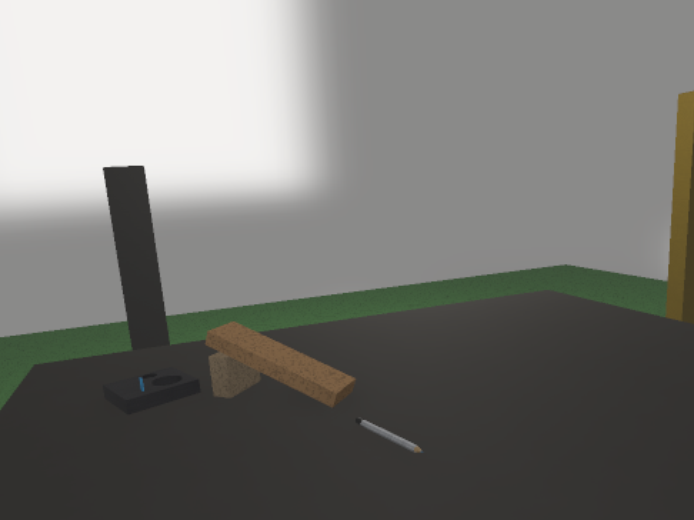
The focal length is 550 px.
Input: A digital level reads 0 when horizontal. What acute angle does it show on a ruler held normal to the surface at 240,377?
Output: 0 deg
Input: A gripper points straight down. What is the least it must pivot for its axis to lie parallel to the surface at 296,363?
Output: 70 deg
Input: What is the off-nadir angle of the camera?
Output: 83 deg
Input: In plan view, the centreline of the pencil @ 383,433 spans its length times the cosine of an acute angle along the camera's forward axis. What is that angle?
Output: 35 deg
